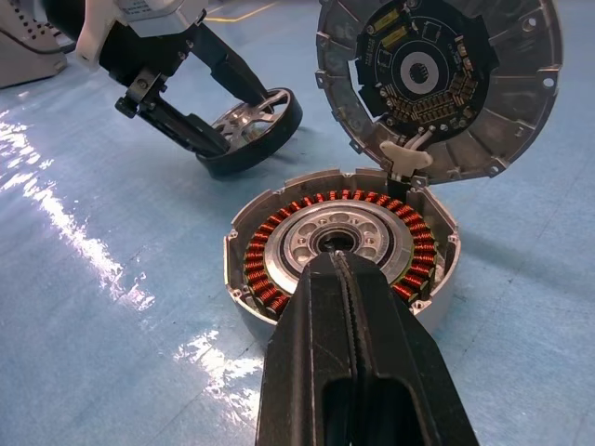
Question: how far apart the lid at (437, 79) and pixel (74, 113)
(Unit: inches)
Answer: It's about 17.7 in.

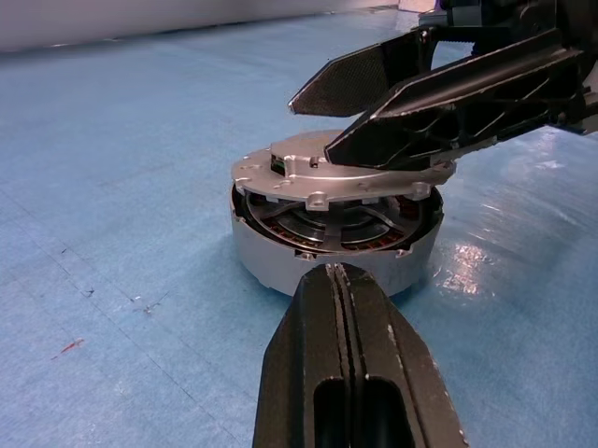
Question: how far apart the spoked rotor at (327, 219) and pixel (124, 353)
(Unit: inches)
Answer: It's about 3.5 in.

